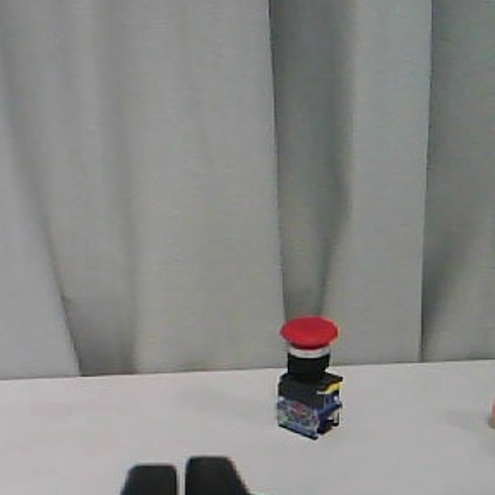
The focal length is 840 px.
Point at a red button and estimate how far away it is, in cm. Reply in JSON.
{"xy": [307, 331], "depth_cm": 56.9}
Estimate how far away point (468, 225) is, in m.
0.647
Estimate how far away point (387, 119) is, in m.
0.596
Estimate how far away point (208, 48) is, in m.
0.584
